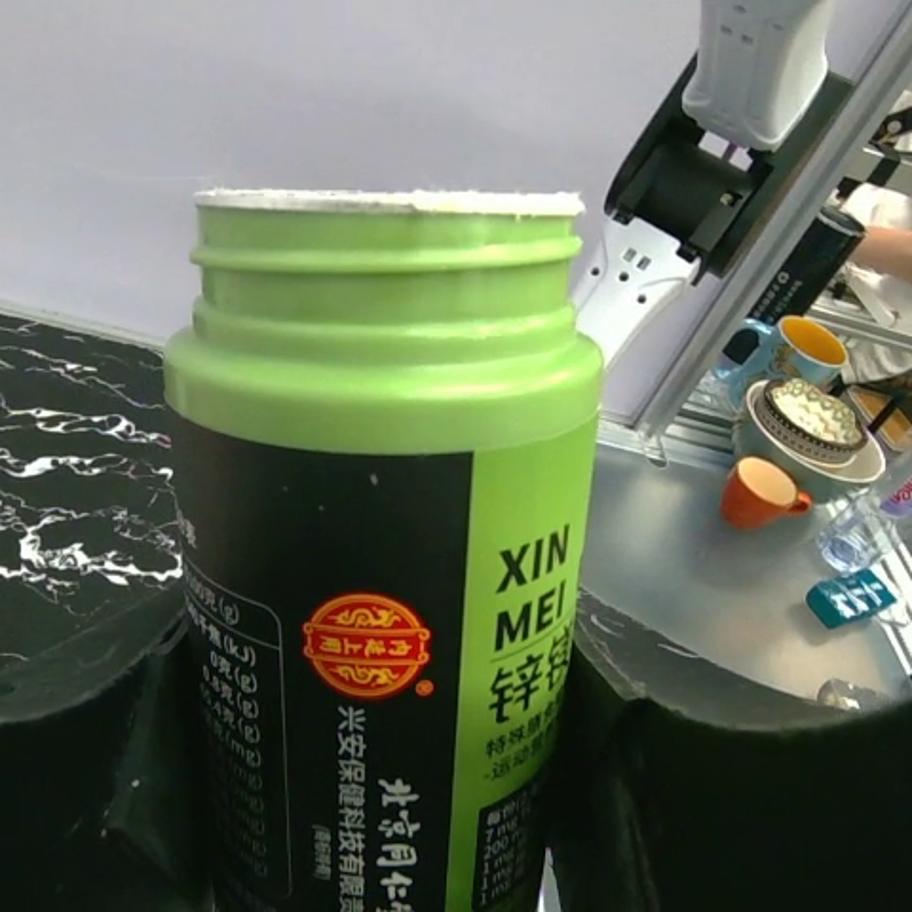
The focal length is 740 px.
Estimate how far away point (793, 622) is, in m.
0.679
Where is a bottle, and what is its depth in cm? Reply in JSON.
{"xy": [382, 375], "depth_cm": 6.6}
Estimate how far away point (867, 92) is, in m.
0.595
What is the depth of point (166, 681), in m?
0.087
